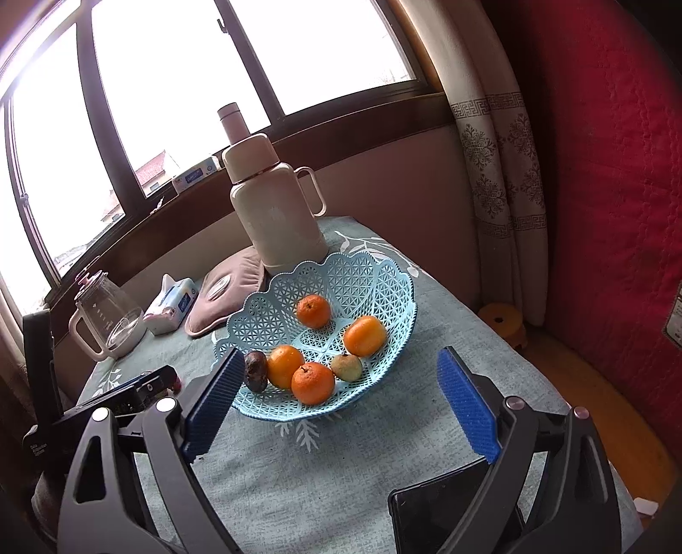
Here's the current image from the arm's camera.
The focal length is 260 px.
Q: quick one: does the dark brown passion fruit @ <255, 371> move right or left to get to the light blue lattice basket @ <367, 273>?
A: right
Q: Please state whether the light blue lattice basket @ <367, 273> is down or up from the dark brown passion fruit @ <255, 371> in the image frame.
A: up
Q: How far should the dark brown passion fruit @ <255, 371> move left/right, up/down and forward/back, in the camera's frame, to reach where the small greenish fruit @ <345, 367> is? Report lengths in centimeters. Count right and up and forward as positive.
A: (+8.1, +0.6, +0.3)
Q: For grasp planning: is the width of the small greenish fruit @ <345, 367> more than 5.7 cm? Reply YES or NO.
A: NO
